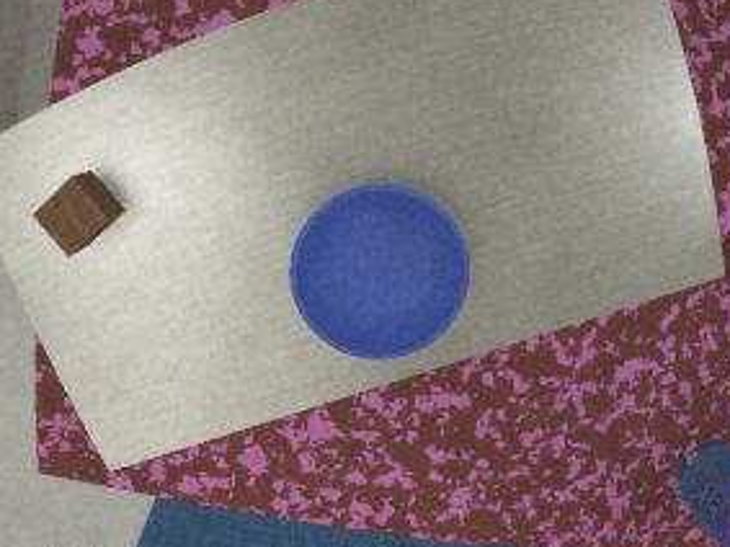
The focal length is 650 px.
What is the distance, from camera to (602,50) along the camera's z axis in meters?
0.33

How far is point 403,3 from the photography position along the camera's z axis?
1.042 ft

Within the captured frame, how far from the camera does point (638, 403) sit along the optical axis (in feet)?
1.24

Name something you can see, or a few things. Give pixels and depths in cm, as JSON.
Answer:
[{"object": "cube", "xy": [78, 212], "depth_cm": 30.3}, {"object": "bowl", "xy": [380, 272], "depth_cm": 34.7}]

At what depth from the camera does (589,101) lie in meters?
0.33

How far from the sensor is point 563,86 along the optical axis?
33.2 centimetres

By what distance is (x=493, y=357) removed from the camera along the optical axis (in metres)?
0.37
